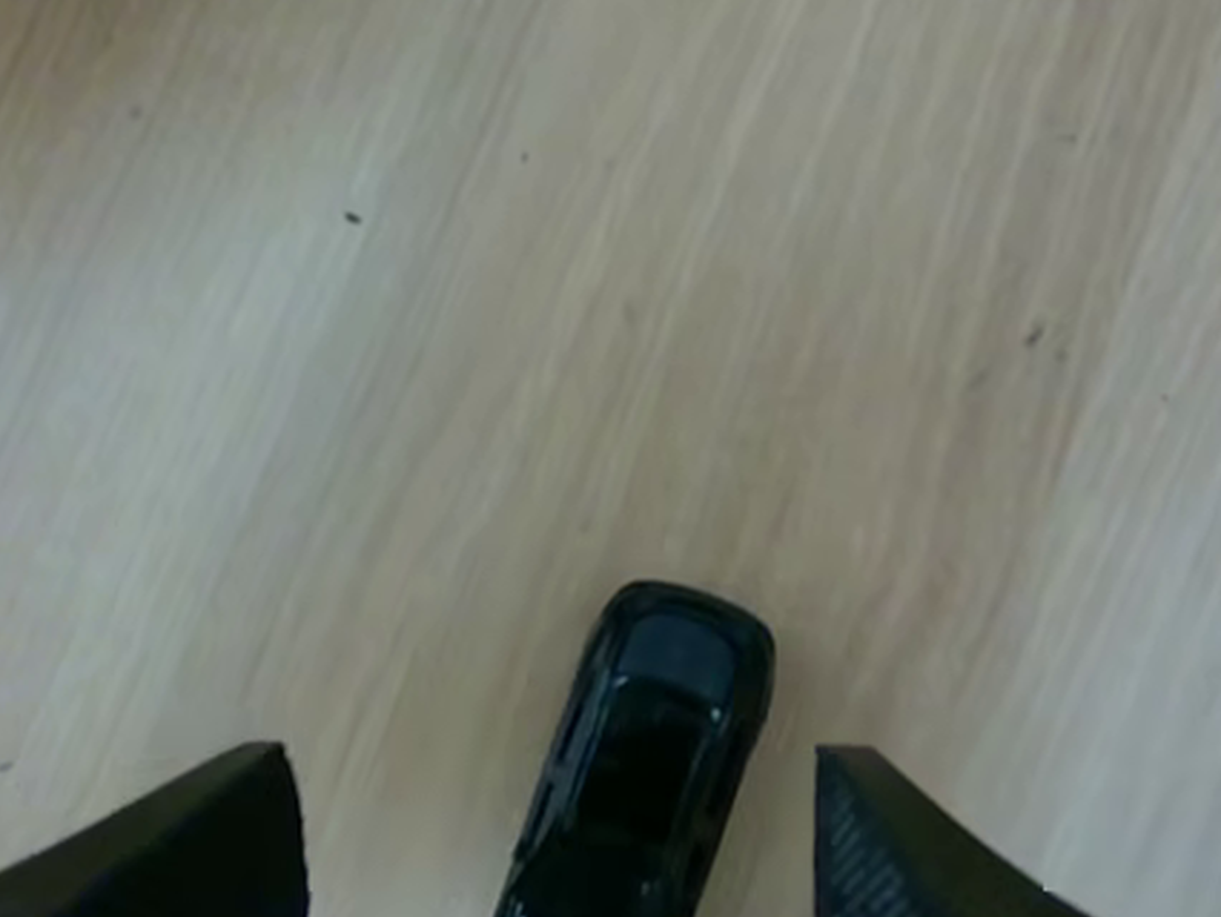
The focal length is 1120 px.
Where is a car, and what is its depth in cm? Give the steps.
Position in the image: (634, 812)
Endpoints: (539, 782), (716, 847)
Size in pixels = √((716 − 539)² + (847 − 782)²) = 189 px
Real size ≈ 2.7 cm
Depth = focal length × real size ÷ size in pixels = 1120 × 2.7 ÷ 189 = 16.0 cm
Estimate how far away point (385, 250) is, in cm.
18.2
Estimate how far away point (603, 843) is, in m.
0.154
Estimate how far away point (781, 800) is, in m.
0.172
